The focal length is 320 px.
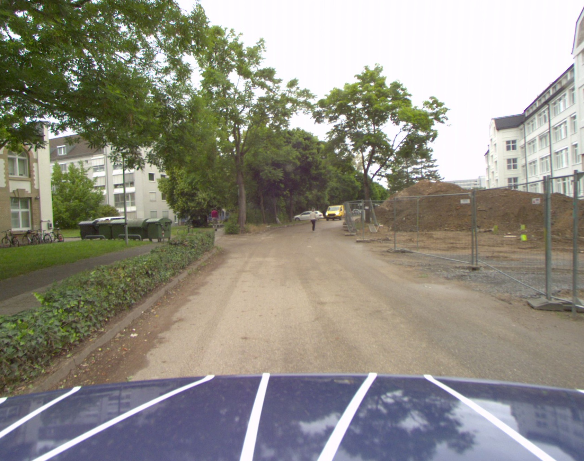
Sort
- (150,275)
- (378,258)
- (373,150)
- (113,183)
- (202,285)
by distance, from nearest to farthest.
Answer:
1. (150,275)
2. (202,285)
3. (378,258)
4. (373,150)
5. (113,183)

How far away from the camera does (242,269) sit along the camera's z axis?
9.58 m

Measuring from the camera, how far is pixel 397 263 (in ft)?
34.2

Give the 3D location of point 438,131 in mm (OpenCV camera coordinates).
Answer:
(9446, -6501, 21227)

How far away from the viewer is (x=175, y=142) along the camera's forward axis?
6937mm

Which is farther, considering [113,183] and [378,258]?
[113,183]

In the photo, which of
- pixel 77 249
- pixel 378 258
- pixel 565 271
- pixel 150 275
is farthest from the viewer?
pixel 77 249

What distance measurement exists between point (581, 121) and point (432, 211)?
2730 cm

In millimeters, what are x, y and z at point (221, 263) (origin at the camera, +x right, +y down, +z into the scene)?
(-2487, 1122, 10737)

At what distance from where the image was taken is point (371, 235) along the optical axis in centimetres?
1934

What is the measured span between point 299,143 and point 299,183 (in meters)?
4.59

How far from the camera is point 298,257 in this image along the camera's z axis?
1187cm

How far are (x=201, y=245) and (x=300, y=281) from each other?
408cm

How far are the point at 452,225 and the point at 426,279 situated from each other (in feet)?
40.1

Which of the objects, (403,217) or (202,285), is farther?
(403,217)

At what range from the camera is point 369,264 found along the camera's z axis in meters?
10.1

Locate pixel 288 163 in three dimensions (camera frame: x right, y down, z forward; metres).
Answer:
(-0.46, -5.67, 26.53)

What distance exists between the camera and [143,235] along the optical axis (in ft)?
59.9

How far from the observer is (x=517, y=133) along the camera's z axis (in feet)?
227

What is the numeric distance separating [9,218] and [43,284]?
17.6 metres

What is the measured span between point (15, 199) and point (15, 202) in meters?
0.57

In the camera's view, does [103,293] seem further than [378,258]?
No

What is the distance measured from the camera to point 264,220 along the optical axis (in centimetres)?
3082
